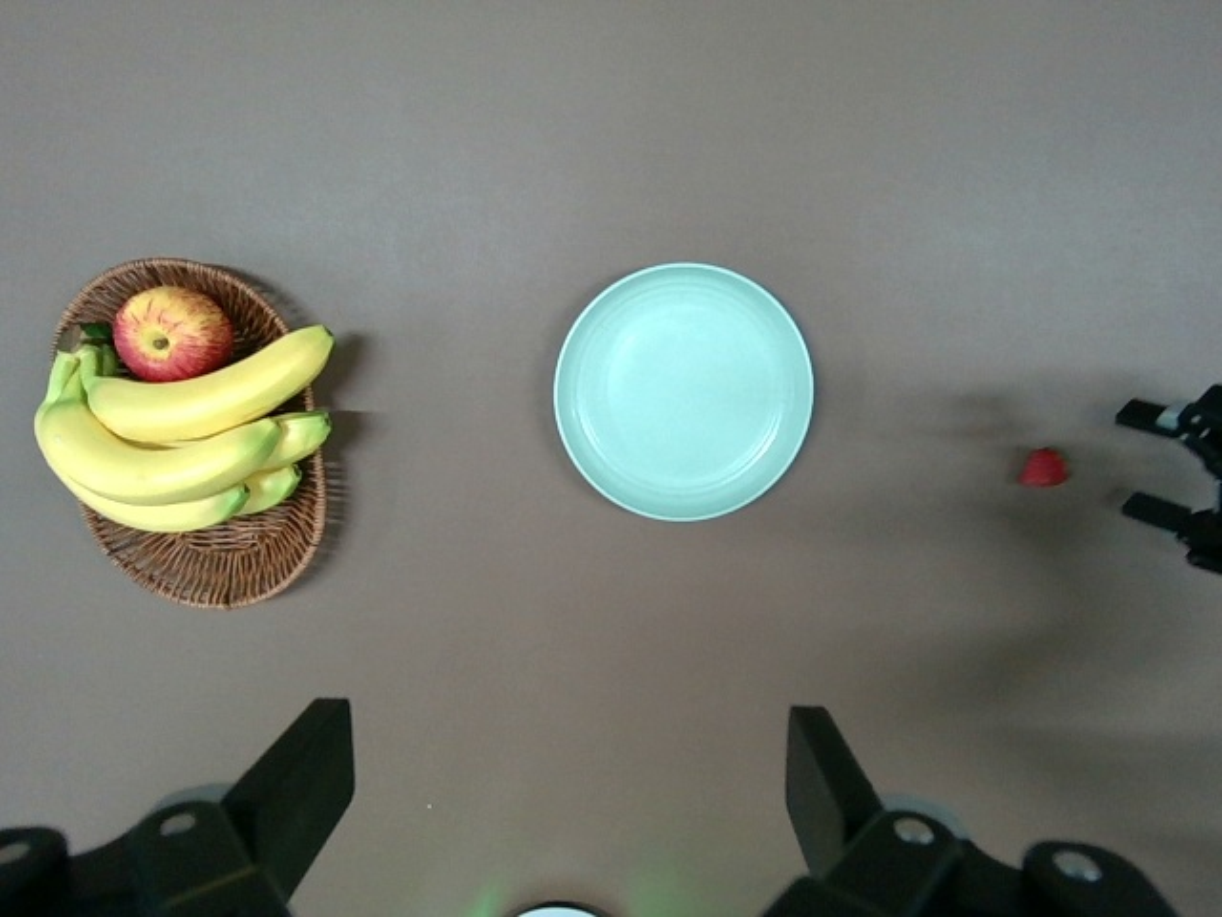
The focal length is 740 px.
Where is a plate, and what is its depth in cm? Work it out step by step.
Position in the image: (684, 377)
Opposite edges: (554, 392), (814, 392)
Span in the image = 814 - 554 = 260 px
Physical span ≈ 19.9 cm
Depth = focal length * physical span / span in the image = 740 * 19.9 / 260 = 56.6 cm
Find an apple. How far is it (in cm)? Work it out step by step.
Position in the image: (172, 333)
Opposite edges: (171, 287), (171, 379)
Span in the image = 379 - 287 = 92 px
Physical span ≈ 6.4 cm
Depth = focal length * physical span / span in the image = 740 * 6.4 / 92 = 51.5 cm
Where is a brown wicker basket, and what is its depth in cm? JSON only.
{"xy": [231, 564], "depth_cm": 62.2}
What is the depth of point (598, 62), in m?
0.537
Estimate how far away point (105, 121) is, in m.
0.552
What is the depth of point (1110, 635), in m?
0.629
